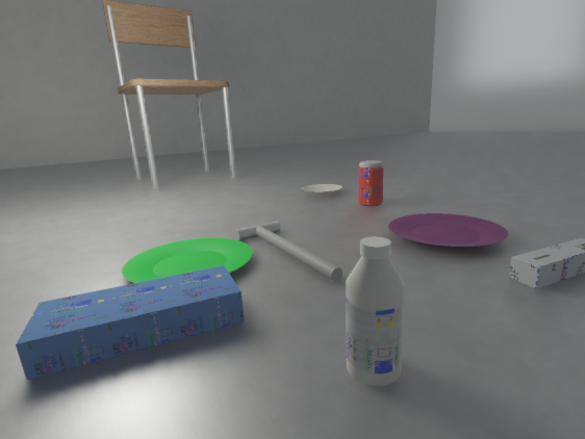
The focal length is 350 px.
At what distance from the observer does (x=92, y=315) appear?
0.439 metres

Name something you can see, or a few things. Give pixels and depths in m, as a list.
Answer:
- jar (371, 183): 1.066 m
- box (127, 319): 0.428 m
- plate (186, 258): 0.730 m

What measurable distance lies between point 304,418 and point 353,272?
0.477ft

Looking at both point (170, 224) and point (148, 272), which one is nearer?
point (148, 272)

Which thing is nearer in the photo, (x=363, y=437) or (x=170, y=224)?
(x=363, y=437)

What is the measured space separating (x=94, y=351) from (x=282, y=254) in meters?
0.389

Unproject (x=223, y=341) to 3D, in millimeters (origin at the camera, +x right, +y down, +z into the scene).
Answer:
(-88, 157, 450)

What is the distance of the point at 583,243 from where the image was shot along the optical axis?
60.3 centimetres

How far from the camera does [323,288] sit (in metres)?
0.576

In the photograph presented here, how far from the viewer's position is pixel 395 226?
831 millimetres

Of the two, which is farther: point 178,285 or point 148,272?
point 148,272

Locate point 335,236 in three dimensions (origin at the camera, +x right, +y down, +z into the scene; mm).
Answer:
(103, 42, 828)

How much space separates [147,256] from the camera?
730mm

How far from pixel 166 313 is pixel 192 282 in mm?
76

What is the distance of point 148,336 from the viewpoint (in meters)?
0.443

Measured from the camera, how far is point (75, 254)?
2.634 feet

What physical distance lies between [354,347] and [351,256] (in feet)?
1.155

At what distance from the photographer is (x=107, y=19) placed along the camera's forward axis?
5.562ft
